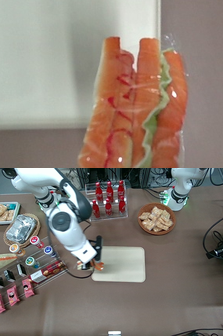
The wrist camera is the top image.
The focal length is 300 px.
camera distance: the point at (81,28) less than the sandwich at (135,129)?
Nope.

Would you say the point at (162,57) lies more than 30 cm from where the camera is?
Nope.

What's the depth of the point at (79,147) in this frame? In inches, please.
18 in.

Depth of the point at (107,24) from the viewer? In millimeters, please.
441 mm.

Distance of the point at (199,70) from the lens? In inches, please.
18 in.

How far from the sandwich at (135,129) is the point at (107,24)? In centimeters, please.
33 cm.

